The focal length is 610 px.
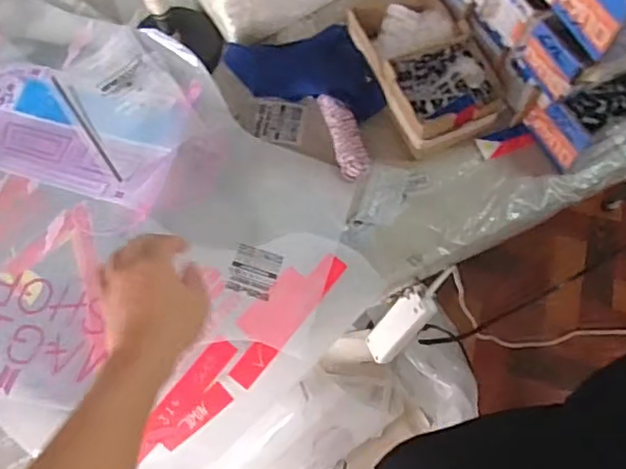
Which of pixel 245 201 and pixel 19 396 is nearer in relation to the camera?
pixel 19 396

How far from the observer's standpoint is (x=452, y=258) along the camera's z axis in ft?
2.15

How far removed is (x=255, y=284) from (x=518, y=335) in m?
0.97

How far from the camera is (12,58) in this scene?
2.467ft

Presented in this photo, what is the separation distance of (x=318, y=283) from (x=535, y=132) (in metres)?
0.30

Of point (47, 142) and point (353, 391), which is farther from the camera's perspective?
point (353, 391)

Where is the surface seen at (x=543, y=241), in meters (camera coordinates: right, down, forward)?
(0.587, 0.017, 1.550)

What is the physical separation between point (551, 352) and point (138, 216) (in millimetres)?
956

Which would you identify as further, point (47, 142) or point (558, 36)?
point (47, 142)

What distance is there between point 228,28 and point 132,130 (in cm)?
16.4

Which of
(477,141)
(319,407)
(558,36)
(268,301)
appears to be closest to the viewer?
(558,36)

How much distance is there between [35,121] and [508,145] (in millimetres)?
550

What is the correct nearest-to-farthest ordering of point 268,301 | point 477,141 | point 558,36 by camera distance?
point 558,36
point 268,301
point 477,141

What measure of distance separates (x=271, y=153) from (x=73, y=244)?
0.772ft

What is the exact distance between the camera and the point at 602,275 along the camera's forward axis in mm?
1447

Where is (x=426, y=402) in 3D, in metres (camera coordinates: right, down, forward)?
(0.158, 0.235, 0.855)

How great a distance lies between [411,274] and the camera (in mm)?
649

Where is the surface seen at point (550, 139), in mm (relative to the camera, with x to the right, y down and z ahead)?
(261, -104, 668)

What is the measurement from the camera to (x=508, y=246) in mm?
1568

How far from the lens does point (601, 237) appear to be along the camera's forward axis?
144.3 cm

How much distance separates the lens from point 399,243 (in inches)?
25.64

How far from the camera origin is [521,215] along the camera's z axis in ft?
2.17

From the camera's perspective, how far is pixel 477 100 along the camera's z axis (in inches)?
27.17
